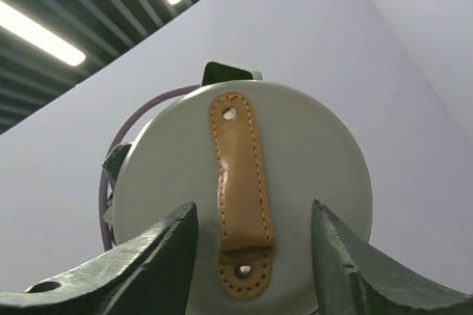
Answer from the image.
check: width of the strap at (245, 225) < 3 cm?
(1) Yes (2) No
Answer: (1)
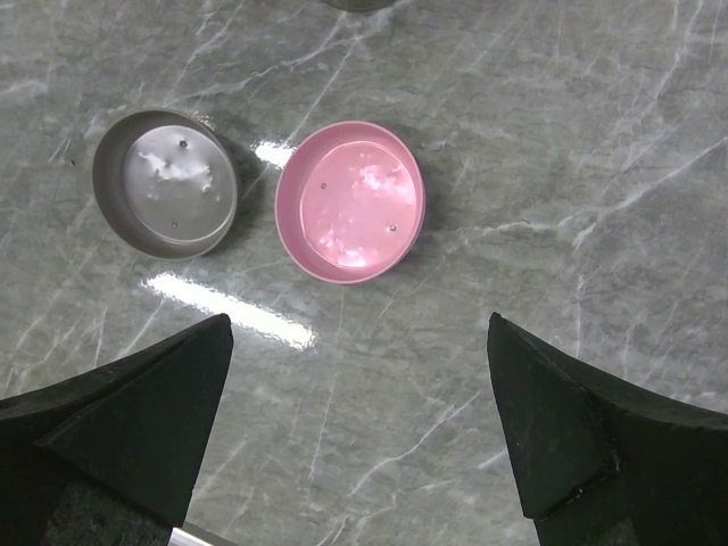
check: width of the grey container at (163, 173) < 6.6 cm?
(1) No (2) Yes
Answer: (1)
